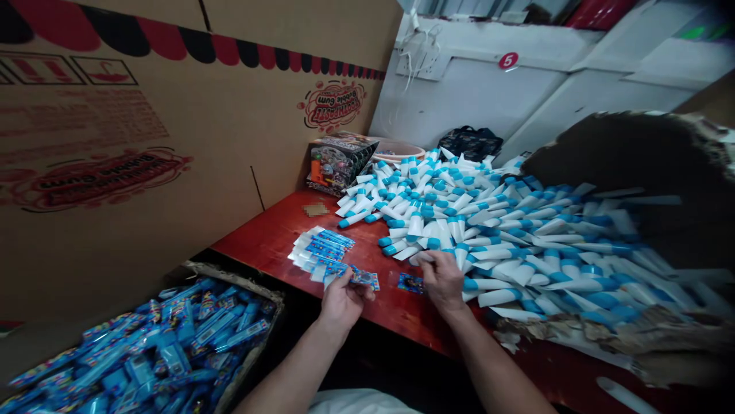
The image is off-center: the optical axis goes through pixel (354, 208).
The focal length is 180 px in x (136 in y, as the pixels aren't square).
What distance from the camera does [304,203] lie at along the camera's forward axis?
1.858 ft

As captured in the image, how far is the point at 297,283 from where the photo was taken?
37.0 centimetres

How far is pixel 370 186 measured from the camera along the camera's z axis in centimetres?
61.6

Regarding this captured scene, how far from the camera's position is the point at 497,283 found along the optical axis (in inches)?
15.09

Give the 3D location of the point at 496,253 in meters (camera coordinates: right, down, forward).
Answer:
(0.328, 0.138, 0.420)

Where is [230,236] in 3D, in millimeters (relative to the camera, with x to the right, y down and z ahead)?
(-302, 90, 441)

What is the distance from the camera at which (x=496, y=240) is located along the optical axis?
18.38 inches

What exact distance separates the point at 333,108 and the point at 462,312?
0.696 meters

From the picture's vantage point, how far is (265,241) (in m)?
0.439

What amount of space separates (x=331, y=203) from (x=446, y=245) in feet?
1.161

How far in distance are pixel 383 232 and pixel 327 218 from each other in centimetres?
17.1

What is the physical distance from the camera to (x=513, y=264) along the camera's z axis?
417 mm

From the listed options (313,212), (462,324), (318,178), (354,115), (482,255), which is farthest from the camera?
(354,115)

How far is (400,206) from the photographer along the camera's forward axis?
22.84 inches

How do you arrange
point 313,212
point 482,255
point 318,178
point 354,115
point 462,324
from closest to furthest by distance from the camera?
point 462,324 < point 482,255 < point 313,212 < point 318,178 < point 354,115

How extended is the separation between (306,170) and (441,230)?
1.564 ft

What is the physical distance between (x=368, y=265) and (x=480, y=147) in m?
0.724

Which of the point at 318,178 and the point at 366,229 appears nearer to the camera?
the point at 366,229

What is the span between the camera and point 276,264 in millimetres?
398

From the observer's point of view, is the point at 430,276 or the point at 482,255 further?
the point at 482,255

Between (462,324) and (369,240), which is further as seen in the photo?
(369,240)

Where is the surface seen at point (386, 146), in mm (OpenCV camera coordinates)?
(158, -406, 899)

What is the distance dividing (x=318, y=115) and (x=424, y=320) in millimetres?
673
